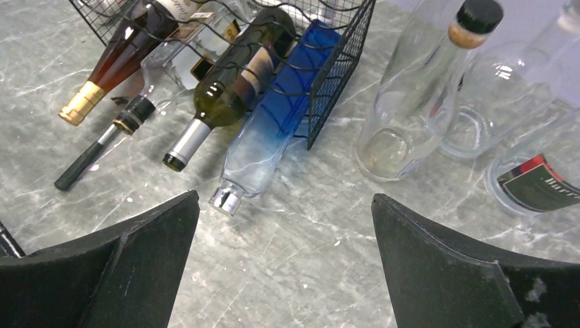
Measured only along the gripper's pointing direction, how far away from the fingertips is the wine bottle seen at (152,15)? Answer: Roughly 38 centimetres.
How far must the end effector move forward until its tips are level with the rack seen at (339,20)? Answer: Estimated 39 centimetres.
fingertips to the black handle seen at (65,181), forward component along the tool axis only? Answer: I'd say 16 centimetres.
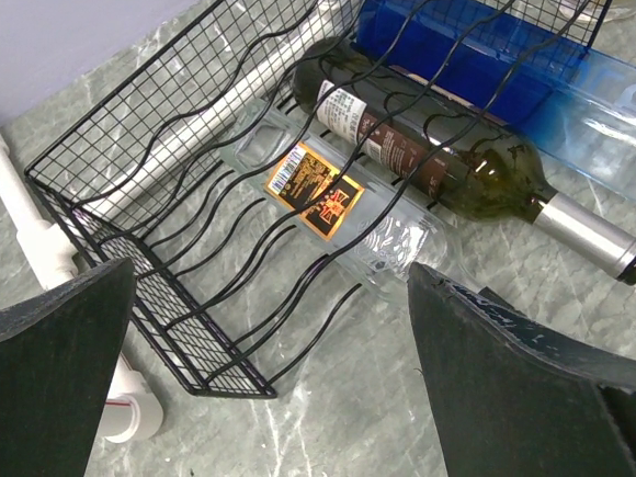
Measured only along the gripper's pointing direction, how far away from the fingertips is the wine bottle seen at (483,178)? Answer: Roughly 14 centimetres.
